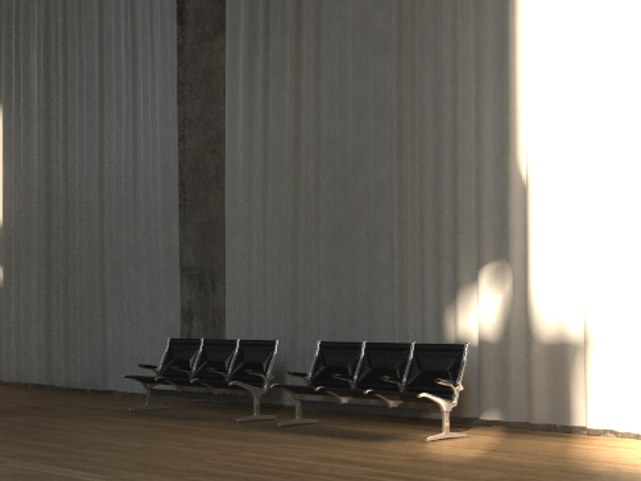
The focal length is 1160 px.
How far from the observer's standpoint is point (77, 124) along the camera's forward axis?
16033 millimetres

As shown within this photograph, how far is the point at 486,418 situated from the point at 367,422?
126cm

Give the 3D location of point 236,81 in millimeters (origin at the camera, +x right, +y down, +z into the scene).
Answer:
(-997, -1884, 13797)

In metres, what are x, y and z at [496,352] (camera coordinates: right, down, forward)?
(1.65, 1.06, 11.16)

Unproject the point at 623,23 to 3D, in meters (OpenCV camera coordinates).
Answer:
(2.57, -1.86, 10.43)

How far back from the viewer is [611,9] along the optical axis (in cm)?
1050

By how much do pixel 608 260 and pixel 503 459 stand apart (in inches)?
95.1

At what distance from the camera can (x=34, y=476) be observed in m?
7.72

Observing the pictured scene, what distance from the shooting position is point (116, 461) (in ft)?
28.0

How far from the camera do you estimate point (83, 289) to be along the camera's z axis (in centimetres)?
1582

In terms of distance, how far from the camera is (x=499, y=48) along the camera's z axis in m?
11.3

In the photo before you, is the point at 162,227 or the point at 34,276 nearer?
the point at 162,227

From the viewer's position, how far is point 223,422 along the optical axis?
11.7 m

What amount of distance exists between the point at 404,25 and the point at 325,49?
1.08 metres

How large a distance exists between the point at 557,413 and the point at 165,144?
6.35m

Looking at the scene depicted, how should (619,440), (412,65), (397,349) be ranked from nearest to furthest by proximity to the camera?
1. (619,440)
2. (397,349)
3. (412,65)

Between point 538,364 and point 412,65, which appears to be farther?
point 412,65

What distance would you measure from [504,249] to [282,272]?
2.98 meters

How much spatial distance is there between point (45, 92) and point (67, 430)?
713 cm

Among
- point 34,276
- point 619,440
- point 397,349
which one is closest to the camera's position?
point 619,440

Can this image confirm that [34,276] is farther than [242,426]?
Yes

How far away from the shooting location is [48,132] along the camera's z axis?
651 inches

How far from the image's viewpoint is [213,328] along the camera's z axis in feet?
46.5
